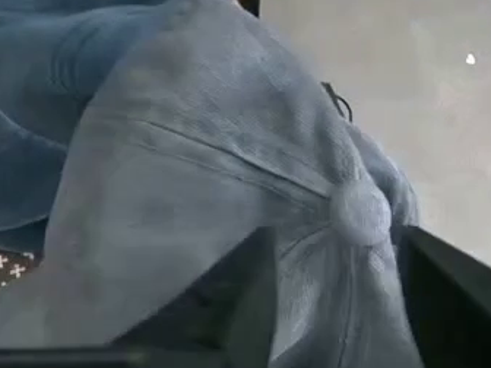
end-effector offset to the hat at (218, 152)	left by 3 cm, up by 2 cm and forward by 1 cm
estimated depth of the button at (360, 211)	12 cm
